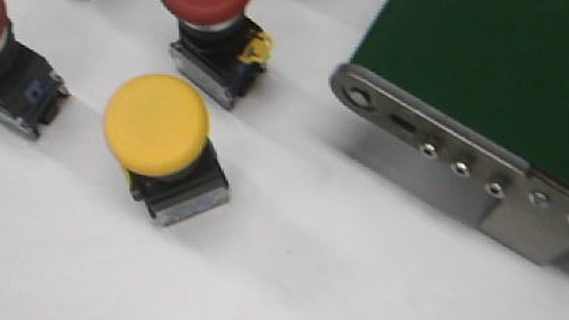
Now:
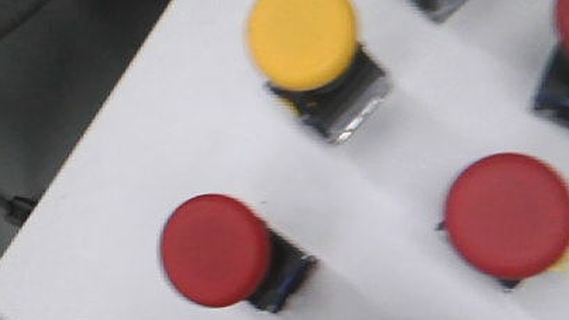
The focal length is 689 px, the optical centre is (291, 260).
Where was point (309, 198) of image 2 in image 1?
[64, 44]
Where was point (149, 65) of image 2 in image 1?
out of view
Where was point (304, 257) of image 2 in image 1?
[55, 73]
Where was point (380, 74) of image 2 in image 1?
out of view
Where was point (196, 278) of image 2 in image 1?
out of view
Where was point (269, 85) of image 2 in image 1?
out of view
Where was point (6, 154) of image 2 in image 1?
out of view
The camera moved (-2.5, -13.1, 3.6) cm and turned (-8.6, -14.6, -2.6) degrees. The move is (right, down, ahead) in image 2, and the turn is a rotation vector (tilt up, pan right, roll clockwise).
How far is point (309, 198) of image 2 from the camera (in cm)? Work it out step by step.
In image 1: (64, 44)
Lens distortion: small
With the camera's turn undone = (64, 44) rotated by (8.6, 14.6, 2.6) degrees = (252, -69)
Shift in y = -69 - 198 = -267 px
Pixels from centre = -69 - 260 = -329 px
Depth = (focal length · move down - pixels from centre · move ahead) / shift = (689 · (-13.1) - (-329) · 3.6) / (-267) = (-9025.9 - (-1184.4)) / (-267) = -7841.5 / (-267) = 29.4 cm
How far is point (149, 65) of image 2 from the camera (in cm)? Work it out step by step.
In image 1: out of view, so can't triangulate
Depth ≈ 31.8 cm
